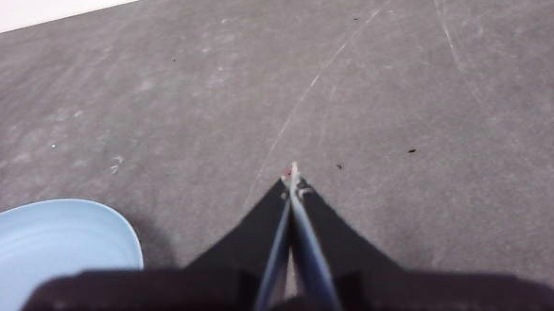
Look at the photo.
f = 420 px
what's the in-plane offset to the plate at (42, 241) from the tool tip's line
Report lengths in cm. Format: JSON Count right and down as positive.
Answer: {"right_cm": -17.5, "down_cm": 12.6}
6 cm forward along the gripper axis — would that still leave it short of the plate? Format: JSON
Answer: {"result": true}
